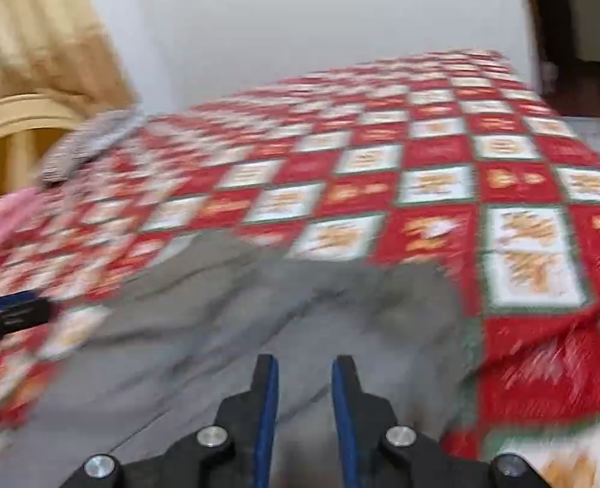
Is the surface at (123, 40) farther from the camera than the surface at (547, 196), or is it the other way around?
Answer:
the surface at (123, 40)
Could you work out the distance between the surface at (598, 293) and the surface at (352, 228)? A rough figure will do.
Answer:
24 centimetres
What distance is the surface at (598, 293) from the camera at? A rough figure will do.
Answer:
20 centimetres
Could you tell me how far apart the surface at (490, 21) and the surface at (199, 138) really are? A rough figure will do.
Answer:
170 centimetres
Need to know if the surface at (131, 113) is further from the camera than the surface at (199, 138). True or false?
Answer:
true
